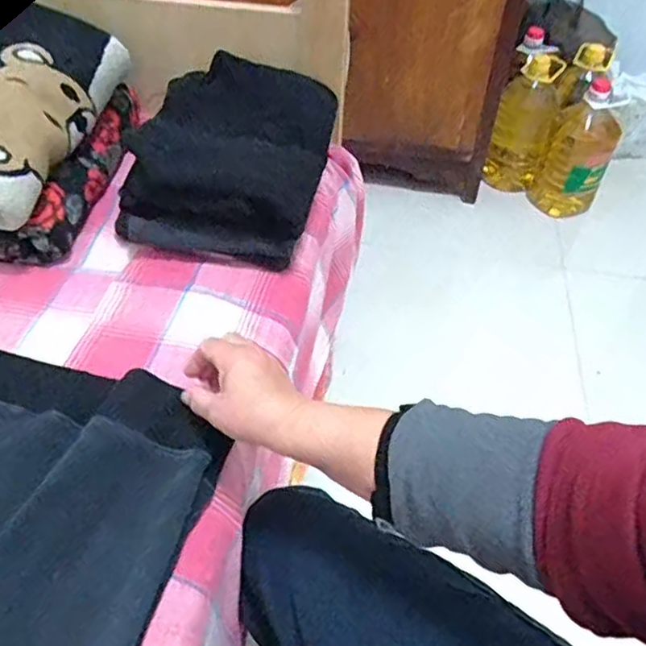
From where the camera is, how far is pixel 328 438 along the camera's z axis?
437 mm

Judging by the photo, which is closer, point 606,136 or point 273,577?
point 273,577

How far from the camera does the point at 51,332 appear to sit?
62.7cm

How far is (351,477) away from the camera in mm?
433

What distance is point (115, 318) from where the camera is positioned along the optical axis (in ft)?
2.13

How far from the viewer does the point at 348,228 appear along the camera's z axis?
0.88 meters

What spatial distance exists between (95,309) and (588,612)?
0.53 meters

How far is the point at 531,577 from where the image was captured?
0.37 m

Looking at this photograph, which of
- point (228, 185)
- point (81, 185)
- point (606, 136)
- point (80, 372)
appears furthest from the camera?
point (606, 136)

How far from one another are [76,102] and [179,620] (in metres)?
0.56

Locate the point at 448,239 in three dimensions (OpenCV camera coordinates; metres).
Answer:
(0.366, -0.243, 1.804)

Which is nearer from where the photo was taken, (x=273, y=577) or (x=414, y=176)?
(x=273, y=577)

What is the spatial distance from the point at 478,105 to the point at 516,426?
1268mm

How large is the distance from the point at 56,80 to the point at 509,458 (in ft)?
2.08

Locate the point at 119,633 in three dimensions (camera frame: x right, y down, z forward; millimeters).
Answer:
(-142, 217, 431)

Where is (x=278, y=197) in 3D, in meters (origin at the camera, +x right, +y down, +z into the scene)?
(-0.050, -0.140, 0.690)

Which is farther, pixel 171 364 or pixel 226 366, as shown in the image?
pixel 171 364

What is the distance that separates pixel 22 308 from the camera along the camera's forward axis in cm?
64.7

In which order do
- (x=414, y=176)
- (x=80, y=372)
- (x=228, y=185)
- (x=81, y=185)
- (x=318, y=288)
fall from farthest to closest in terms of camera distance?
(x=414, y=176)
(x=318, y=288)
(x=81, y=185)
(x=228, y=185)
(x=80, y=372)

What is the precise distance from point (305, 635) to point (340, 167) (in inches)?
23.51

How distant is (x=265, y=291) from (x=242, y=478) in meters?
0.22

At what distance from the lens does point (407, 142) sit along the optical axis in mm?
1639

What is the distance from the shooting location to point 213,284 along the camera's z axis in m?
0.69
